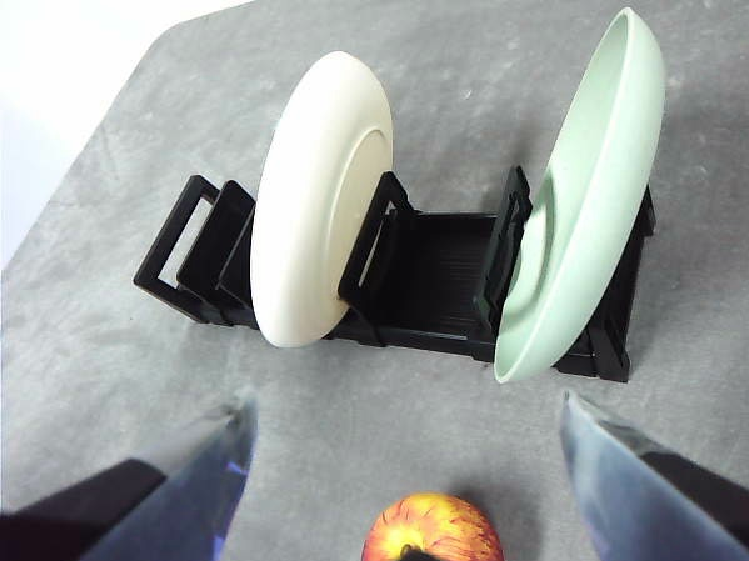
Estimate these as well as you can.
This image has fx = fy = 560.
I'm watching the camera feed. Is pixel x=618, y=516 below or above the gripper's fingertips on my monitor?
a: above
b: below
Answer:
b
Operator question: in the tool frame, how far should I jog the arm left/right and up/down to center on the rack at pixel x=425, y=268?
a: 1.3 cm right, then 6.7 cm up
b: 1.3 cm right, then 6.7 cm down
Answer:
b
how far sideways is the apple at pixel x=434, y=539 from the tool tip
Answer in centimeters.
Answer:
1.2 cm right
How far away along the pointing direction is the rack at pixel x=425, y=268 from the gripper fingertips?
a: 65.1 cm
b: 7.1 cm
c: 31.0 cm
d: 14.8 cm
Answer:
c
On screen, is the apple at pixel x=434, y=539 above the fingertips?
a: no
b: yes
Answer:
a
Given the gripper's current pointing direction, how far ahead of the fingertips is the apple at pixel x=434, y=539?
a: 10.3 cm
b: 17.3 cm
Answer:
a
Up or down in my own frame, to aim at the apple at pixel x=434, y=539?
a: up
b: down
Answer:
b
